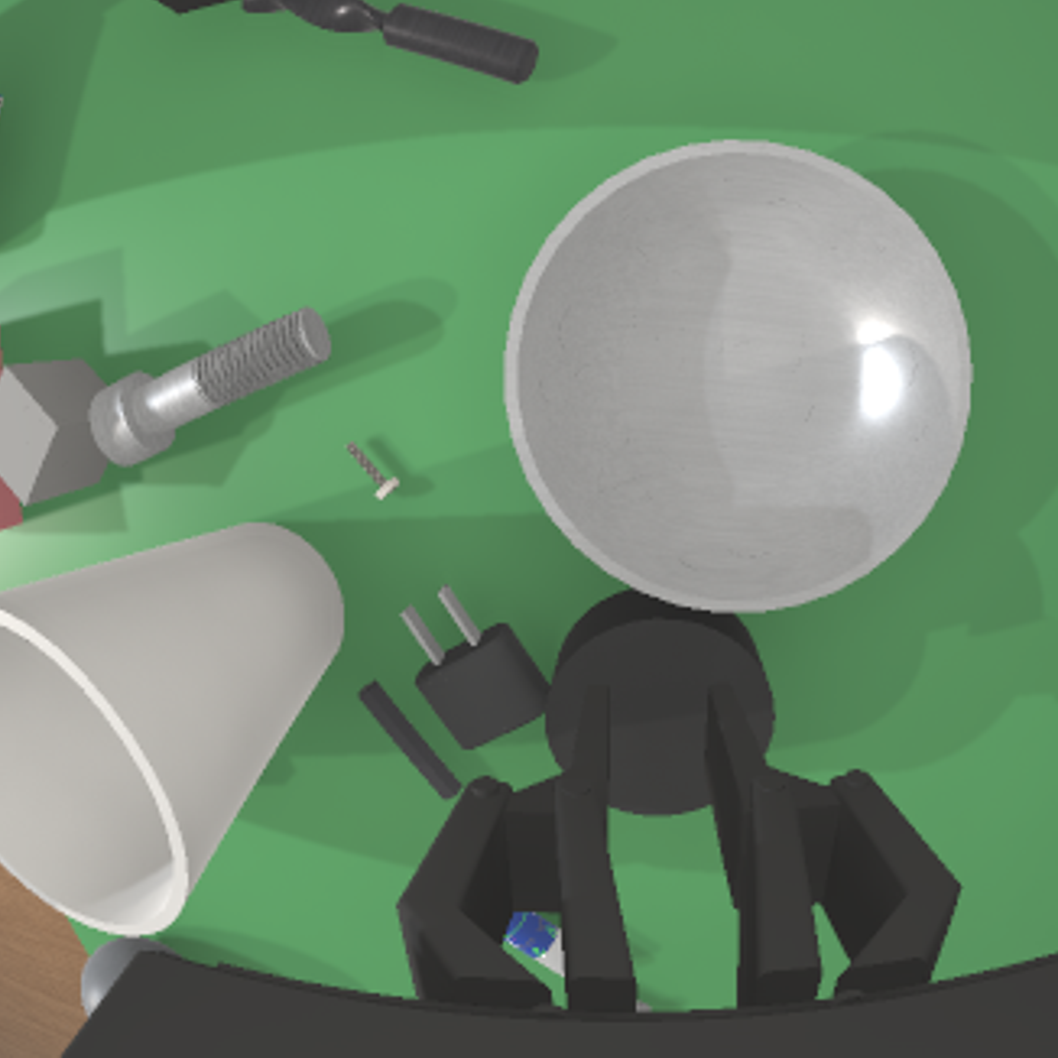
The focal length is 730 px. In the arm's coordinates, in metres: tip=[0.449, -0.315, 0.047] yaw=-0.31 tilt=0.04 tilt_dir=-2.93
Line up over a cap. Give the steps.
Cap: at (657, 696)
Going straight down, the gripper lands at: (657, 696)
Offset right in the picture ≈ 0.000 m
Offset up in the picture ≈ 0.000 m
Picture right, in the arm's axes = (cos(yaw), sin(yaw)) = (cos(-0.31), sin(-0.31)) = (0.952, -0.305)
Picture up, in the arm's axes = (-sin(yaw), cos(yaw)) = (0.305, 0.952)
Move = offset right × picture right + offset up × picture up = 0.000 × (0.952, -0.305) + 0.000 × (0.305, 0.952) = (0.000, 0.000) m
New position = tip + move = (0.449, -0.315) + (0.000, 0.000) = (0.449, -0.315) m
Distance to move = √(0.000² + 0.000²) = 0.000 m
Lined up before the move (within 0.02 m)? 0.000 < 0.02, so yes
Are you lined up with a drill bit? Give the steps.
Drill bit: at (404, 27)
Going straight down, the gripper lands at: (657, 696)
Offset right in the picture ≈ -0.067 m
Offset up in the picture ≈ 0.172 m
Picture right, in the arm's axes = (cos(yaw), sin(yaw)) = (cos(-0.31), sin(-0.31)) = (0.952, -0.305)
Picture up, in the arm's axes = (-sin(yaw), cos(yaw)) = (0.305, 0.952)
Move = offset right × picture right + offset up × picture up = -0.067 × (0.952, -0.305) + 0.172 × (0.305, 0.952) = (-0.011, 0.184) m
New position = tip + move = (0.449, -0.315) + (-0.011, 0.184) = (0.438, -0.131) m
Distance to move = √((-0.011)² + 0.184²) = 0.184 m
Lined up (within 0.02 m)? 0.184 ≥ 0.02, so no
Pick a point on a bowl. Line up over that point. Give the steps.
Bowl: at (738, 374)
Going straight down, the gripper lands at: (657, 696)
Offset right in the picture ≈ 0.019 m
Offset up in the picture ≈ 0.078 m
Picture right, in the arm's axes = (cos(yaw), sin(yaw)) = (cos(-0.31), sin(-0.31)) = (0.952, -0.305)
Picture up, in the arm's axes = (-sin(yaw), cos(yaw)) = (0.305, 0.952)
Move = offset right × picture right + offset up × picture up = 0.019 × (0.952, -0.305) + 0.078 × (0.305, 0.952) = (0.042, 0.068) m
New position = tip + move = (0.449, -0.315) + (0.042, 0.068) = (0.491, -0.247) m
Distance to move = √(0.042² + 0.068²) = 0.080 m
Lined up before the move (within 0.02 m)? 0.080 ≥ 0.02, so no
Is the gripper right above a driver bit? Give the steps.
Driver bit: at (410, 741)
Going straight down, the gripper lands at: (657, 696)
Offset right in the picture ≈ -0.072 m
Offset up in the picture ≈ -0.030 m
Picture right, in the arm's axes = (cos(yaw), sin(yaw)) = (cos(-0.31), sin(-0.31)) = (0.952, -0.305)
Picture up, in the arm's axes = (-sin(yaw), cos(yaw)) = (0.305, 0.952)
Move = offset right × picture right + offset up × picture up = -0.072 × (0.952, -0.305) + (-0.030) × (0.305, 0.952) = (-0.078, -0.007) m
New position = tip + move = (0.449, -0.315) + (-0.078, -0.007) = (0.371, -0.322) m
Distance to move = √((-0.078)² + (-0.007)²) = 0.078 m
Lined up (within 0.02 m)? 0.078 ≥ 0.02, so no
